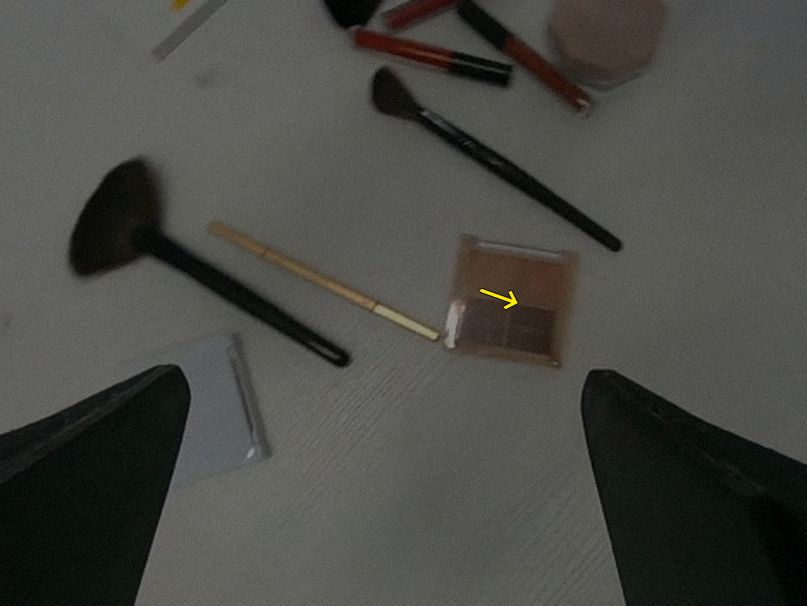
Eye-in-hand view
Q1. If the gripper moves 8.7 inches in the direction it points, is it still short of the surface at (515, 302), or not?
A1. No

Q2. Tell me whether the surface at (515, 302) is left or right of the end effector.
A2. Right

